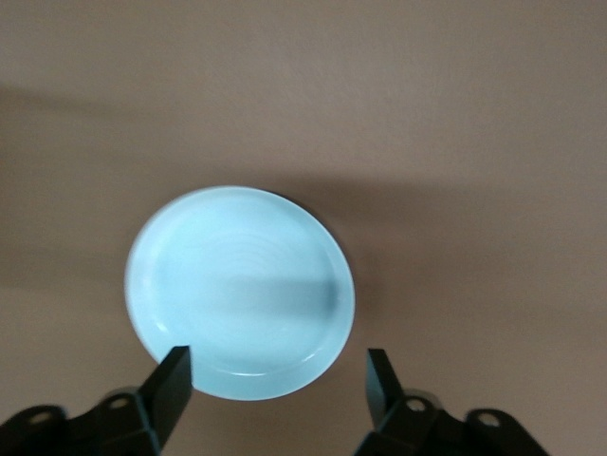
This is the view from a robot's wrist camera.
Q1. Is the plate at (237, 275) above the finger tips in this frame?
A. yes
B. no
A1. A

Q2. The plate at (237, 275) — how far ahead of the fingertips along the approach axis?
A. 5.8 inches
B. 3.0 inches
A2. A

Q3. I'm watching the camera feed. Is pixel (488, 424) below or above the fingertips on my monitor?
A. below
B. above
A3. A

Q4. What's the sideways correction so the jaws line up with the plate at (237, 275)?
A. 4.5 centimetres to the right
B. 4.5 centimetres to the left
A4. B

